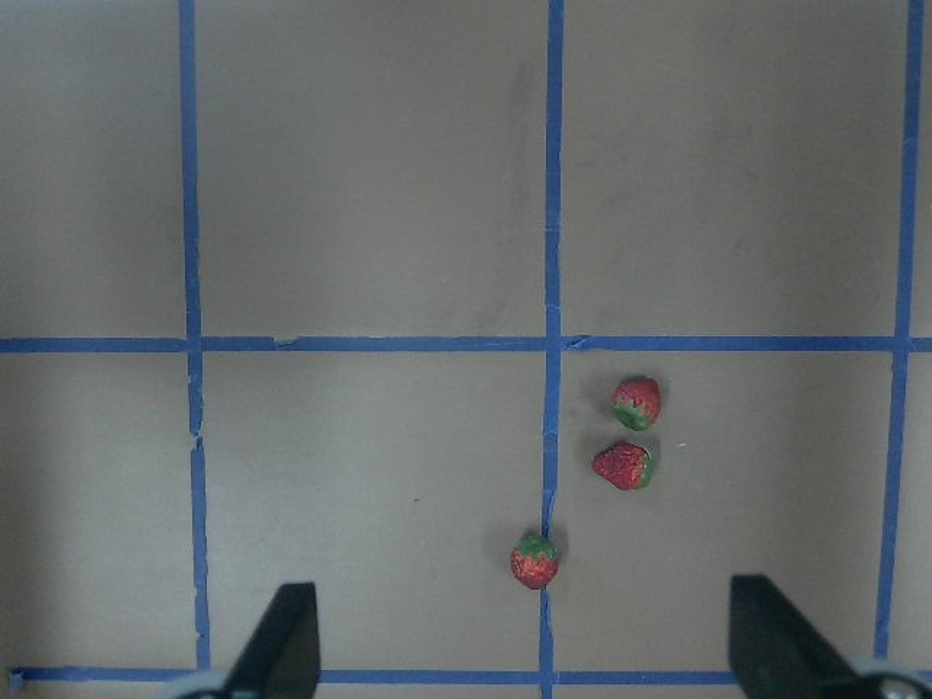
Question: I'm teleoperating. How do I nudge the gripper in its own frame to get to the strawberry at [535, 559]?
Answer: right: 29 millimeters; down: 107 millimeters; forward: 273 millimeters

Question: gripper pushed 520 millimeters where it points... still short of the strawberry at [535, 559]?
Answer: no

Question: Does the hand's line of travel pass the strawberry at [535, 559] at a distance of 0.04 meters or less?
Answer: no

